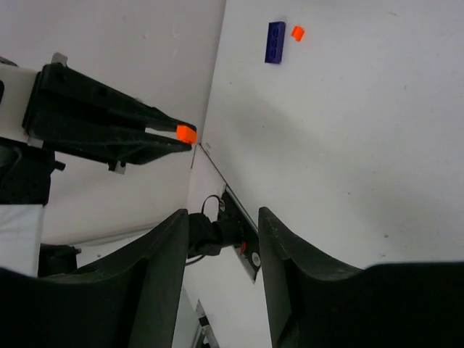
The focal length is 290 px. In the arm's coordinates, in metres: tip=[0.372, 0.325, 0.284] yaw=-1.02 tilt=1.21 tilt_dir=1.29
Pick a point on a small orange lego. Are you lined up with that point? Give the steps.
Small orange lego: at (185, 134)
Where the gripper would land if lowered straight down: (457, 178)
Error right in the picture: about -0.093 m
Error up in the picture: about 0.044 m
Picture right, in the arm's axes = (cos(yaw), sin(yaw)) = (cos(-1.02), sin(-1.02)) = (0.523, -0.852)
Picture up, in the arm's axes = (-sin(yaw), cos(yaw)) = (0.852, 0.523)
Move = error right * picture right + error up * picture up = -0.093 * (0.523, -0.852) + 0.044 * (0.852, 0.523) = (-0.011, 0.102) m
Target = tip + move = (0.372, 0.325) + (-0.011, 0.102) = (0.361, 0.427) m
Length of the move = sqrt((-0.011)^2 + 0.102^2) = 0.103 m
Lined up (within 0.02 m)? 0.103 >= 0.02, so no
